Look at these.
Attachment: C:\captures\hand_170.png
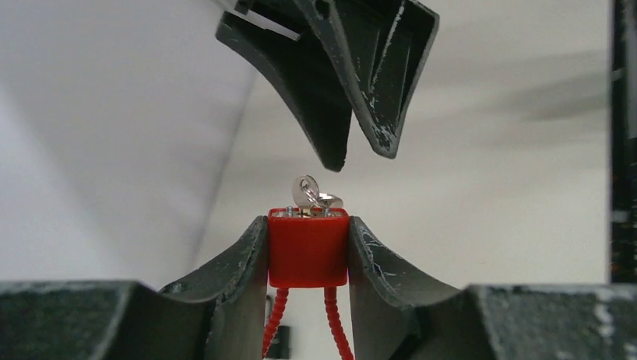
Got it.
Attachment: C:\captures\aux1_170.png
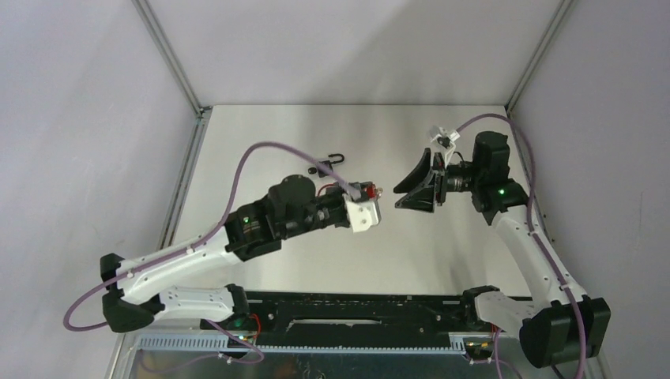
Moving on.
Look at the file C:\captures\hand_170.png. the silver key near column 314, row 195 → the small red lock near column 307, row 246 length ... 2.2 cm
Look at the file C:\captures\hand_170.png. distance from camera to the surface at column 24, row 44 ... 51.9 cm
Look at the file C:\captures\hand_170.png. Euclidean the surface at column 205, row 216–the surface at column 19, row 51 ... 43.7 cm
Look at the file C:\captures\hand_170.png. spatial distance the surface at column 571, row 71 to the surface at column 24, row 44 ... 79.7 cm
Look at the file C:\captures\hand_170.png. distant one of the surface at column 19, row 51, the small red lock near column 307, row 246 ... the surface at column 19, row 51
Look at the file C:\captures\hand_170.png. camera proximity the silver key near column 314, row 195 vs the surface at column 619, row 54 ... the silver key near column 314, row 195
